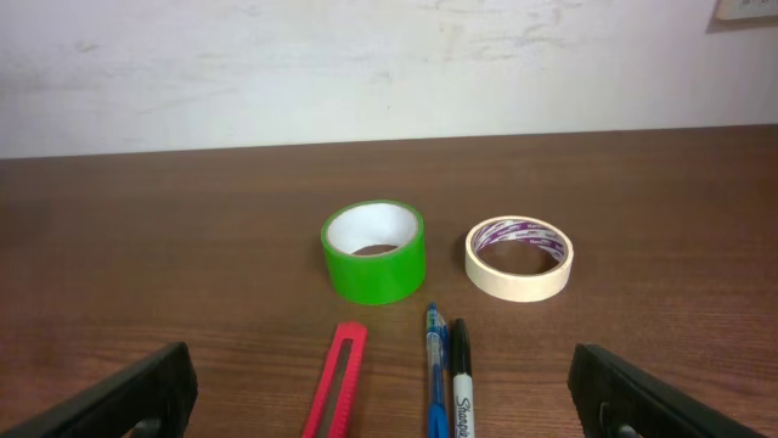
Operator: Approaching the white tape roll at <512, 286> to sweep it over to the green-edged tape roll at <377, 279>: come at it from the right or left, in camera terms?
Options: left | right
Robot: right
Operator: Rotate the picture 90 degrees clockwise. Does the green-edged tape roll at <377, 279> end up above or below the white tape roll at <512, 286>?
Options: below | above
Robot: above
